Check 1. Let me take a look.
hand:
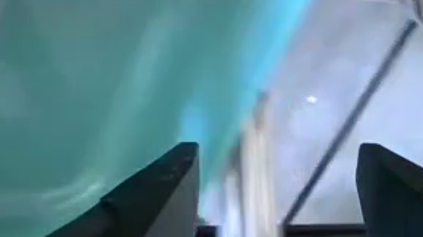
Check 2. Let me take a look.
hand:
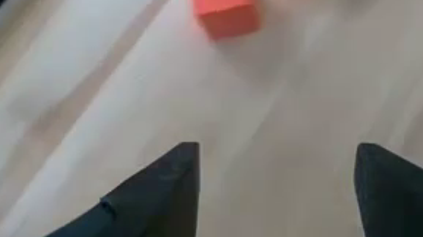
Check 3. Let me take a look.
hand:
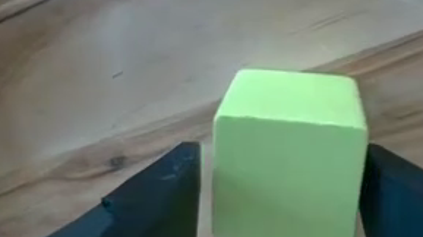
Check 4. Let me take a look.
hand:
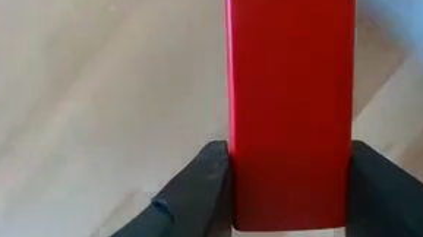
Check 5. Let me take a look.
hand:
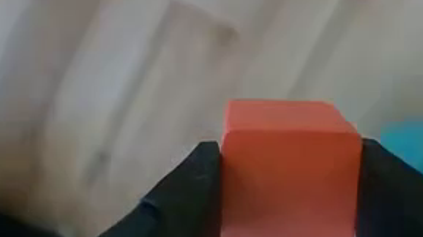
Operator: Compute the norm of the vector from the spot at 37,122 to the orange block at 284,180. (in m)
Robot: 0.229 metres
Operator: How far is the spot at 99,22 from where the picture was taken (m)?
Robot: 0.276 metres
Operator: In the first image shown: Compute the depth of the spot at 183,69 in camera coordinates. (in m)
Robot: 0.194 metres
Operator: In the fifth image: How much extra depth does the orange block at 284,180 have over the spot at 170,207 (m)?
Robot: 0.025 metres
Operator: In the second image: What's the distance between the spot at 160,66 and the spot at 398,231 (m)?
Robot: 0.200 metres
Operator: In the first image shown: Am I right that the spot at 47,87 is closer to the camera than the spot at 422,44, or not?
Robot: yes
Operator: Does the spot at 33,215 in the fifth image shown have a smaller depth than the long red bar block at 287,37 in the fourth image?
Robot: no
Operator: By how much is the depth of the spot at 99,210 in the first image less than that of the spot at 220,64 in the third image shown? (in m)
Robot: 0.048 metres
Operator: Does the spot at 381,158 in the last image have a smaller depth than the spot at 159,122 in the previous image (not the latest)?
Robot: yes
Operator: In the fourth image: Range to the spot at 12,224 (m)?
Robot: 0.231 metres
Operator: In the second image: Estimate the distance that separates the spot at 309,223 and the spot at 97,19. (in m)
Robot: 0.170 metres
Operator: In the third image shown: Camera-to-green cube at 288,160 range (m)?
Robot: 0.091 metres
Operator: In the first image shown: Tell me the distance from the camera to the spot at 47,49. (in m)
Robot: 0.172 metres
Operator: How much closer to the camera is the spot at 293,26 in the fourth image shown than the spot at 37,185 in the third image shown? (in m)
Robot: 0.066 metres
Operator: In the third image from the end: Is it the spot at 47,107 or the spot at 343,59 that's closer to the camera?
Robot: the spot at 343,59
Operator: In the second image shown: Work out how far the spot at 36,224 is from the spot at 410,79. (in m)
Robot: 0.210 metres
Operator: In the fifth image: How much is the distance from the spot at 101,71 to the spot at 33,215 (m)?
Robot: 0.107 metres
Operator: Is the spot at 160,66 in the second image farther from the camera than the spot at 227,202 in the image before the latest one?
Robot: yes
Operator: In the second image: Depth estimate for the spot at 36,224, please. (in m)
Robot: 0.264 metres
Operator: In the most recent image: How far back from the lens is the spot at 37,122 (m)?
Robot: 0.295 metres
